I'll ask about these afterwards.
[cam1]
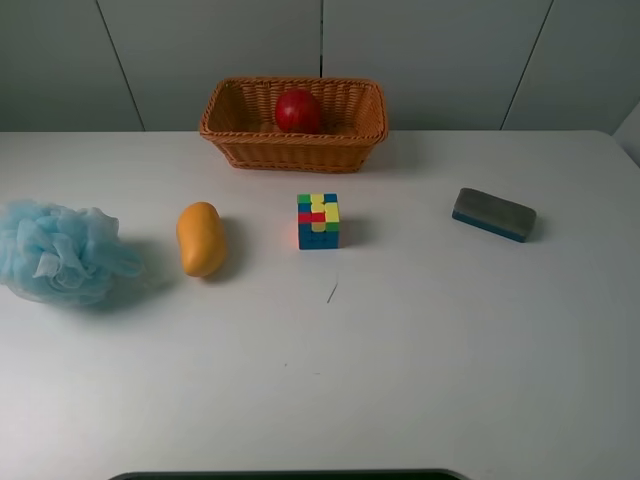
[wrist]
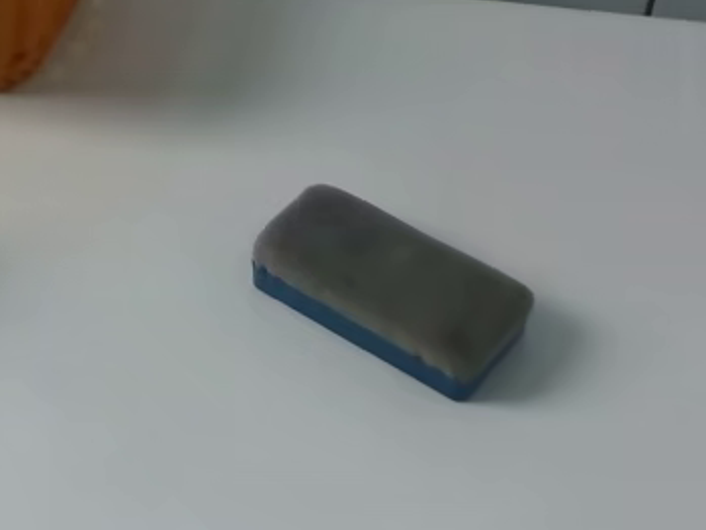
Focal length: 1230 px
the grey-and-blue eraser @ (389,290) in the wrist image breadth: 2 in
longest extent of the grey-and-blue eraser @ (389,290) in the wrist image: 4 in
